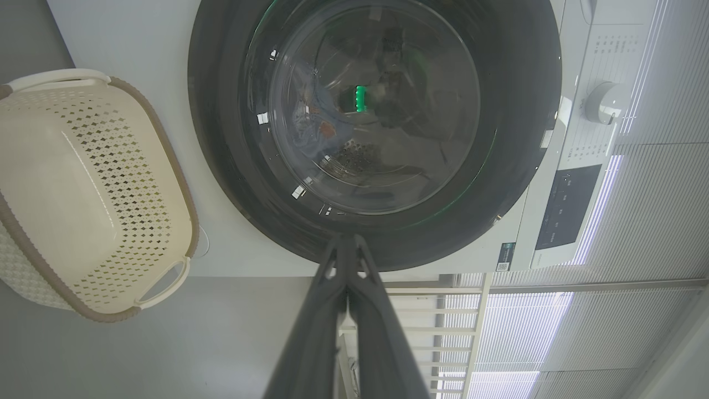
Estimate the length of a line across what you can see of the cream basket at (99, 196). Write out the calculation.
Physical size ≈ 30.6 cm
Endpoints: (99, 71), (99, 321)
Size in pixels = 321 - 71 = 250 px
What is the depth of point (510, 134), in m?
0.36
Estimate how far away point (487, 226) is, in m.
0.41
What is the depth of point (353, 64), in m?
0.37
